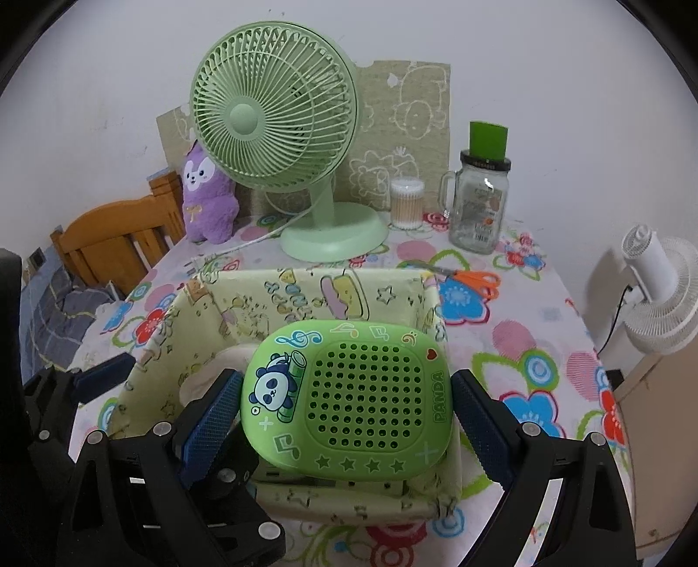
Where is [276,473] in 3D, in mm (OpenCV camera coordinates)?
(-43, 107, 137)

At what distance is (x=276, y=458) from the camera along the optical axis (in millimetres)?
88

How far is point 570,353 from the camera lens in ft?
0.70

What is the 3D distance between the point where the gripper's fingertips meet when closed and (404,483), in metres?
0.09

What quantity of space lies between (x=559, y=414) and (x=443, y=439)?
18.1 centimetres

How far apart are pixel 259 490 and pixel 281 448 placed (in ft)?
0.08

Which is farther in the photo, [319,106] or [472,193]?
[472,193]

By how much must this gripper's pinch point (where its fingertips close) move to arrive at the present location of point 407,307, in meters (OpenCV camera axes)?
(0.045, -0.030, 0.070)

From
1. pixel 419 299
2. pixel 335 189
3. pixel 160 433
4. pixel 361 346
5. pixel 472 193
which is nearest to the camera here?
pixel 160 433

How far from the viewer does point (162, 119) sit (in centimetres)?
38.4

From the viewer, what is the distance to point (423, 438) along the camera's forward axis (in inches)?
3.68

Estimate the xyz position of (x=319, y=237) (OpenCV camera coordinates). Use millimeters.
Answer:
(-40, -91, 387)

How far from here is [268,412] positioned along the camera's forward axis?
3.92 inches

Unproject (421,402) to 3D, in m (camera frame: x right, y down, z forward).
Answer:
(0.031, 0.043, 0.103)

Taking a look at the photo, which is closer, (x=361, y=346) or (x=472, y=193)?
(x=361, y=346)

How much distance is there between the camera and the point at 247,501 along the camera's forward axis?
70mm

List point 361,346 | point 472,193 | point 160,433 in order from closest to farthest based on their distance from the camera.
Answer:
point 160,433 < point 361,346 < point 472,193

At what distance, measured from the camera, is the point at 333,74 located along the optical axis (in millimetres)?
182

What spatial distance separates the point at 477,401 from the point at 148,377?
19.4cm

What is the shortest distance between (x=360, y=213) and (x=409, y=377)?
36.2 centimetres

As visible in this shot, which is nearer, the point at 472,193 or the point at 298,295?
the point at 298,295

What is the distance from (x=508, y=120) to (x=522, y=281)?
11.34 inches

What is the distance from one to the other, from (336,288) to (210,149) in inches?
10.01

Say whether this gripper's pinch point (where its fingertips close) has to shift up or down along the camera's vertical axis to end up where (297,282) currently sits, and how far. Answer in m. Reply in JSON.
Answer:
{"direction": "up", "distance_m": 0.049}

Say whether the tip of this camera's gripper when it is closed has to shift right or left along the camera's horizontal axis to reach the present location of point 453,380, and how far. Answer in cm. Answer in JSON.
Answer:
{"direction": "right", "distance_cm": 4.5}

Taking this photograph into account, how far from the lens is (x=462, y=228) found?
0.35m

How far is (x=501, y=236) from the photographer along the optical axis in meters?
0.39
